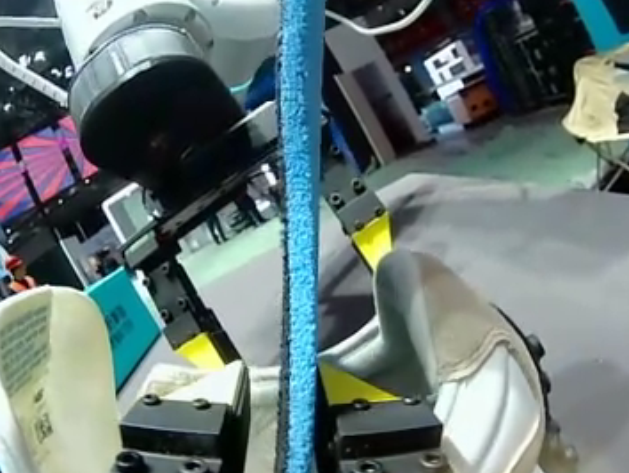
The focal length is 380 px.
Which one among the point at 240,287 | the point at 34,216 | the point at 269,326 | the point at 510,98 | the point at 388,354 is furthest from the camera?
the point at 34,216

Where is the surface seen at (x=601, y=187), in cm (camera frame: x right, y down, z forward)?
(160.8, -25.9, 163.8)

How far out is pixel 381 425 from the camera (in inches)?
2.88

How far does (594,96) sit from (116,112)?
2.331 meters

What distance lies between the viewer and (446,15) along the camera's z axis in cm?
470.0

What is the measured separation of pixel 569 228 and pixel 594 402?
0.194 metres

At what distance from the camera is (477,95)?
16.322 feet

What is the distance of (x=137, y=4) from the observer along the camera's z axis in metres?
0.177

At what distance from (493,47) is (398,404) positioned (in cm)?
564.0

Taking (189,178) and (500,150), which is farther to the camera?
(500,150)

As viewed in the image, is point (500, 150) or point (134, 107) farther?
point (500, 150)

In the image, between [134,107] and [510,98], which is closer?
[134,107]

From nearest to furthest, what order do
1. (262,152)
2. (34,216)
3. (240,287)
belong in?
(262,152), (240,287), (34,216)

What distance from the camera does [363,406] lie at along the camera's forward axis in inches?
3.23

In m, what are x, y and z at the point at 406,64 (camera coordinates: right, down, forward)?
(1.549, -2.841, 5.687)

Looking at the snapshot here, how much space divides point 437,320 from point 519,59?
5440 millimetres

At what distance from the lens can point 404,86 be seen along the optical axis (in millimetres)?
5742

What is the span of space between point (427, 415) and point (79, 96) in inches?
6.46

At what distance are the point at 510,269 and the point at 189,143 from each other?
258 millimetres

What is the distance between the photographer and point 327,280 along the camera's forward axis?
0.489 meters

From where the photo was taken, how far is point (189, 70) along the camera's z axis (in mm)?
132

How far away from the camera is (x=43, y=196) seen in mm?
5374

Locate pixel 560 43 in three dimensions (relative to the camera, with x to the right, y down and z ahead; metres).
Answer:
(3.094, -2.354, 3.477)
